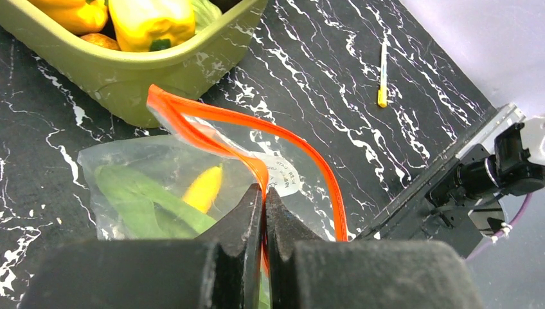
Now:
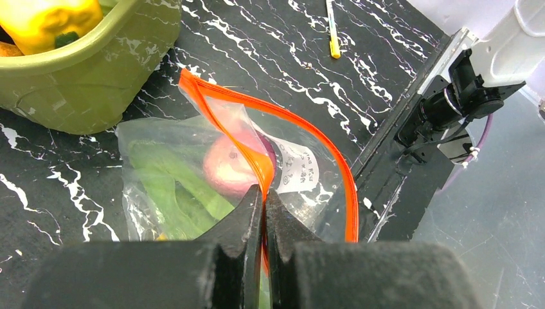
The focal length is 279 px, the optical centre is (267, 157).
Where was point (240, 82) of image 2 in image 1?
[288, 110]
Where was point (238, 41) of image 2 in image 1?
[294, 72]
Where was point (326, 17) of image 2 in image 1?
[379, 67]
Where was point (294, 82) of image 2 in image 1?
[338, 120]
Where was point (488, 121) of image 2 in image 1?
[526, 200]
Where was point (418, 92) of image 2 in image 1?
[456, 156]
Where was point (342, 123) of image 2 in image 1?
[377, 170]
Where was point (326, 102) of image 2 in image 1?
[365, 146]
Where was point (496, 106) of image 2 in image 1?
[537, 185]
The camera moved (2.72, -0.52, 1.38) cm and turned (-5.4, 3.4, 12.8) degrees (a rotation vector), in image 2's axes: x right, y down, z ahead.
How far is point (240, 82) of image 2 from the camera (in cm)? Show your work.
In image 1: (288, 110)
Lens distortion: small
Without the rotation = (288, 110) rotated by (5.4, -3.4, -12.8) degrees = (258, 81)
Shift in x = 258 - 240 = 18 px
Pixels from centre = 258 - 267 = -9 px
Depth = (focal length × move right - pixels from centre × move ahead) / shift = (279 × 2.72 - (-9) × 1.38) / 18 = (758.88 - (-12.42)) / 18 = 771.3 / 18 = 42.8 cm
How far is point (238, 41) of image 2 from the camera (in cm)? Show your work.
In image 1: (294, 72)
Lens distortion: small
Without the rotation = (294, 72) rotated by (5.4, -3.4, -12.8) degrees = (255, 41)
Shift in x = 255 - 238 = 17 px
Pixels from centre = 255 - 267 = -12 px
Depth = (focal length × move right - pixels from centre × move ahead) / shift = (279 × 2.72 - (-12) × 1.38) / 17 = (758.88 - (-16.56)) / 17 = 775.44 / 17 = 45.6 cm
